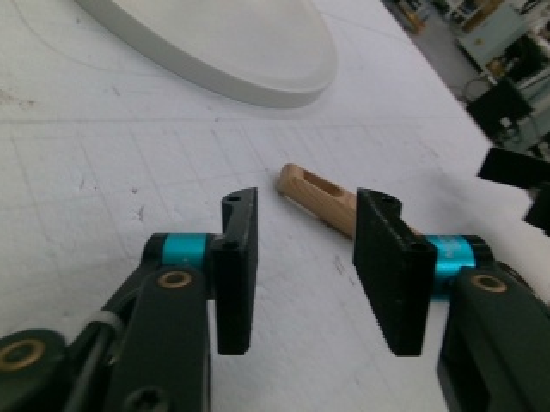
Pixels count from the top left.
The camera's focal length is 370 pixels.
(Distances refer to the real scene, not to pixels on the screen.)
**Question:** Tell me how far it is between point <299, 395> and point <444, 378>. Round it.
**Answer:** I'd say 7 cm.

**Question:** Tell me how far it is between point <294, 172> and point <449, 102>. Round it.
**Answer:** I'd say 35 cm.

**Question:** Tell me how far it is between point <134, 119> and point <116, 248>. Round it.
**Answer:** I'd say 6 cm.

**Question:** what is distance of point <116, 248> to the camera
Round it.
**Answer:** 12 cm, roughly.

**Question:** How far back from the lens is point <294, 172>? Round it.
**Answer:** 17 cm or so.

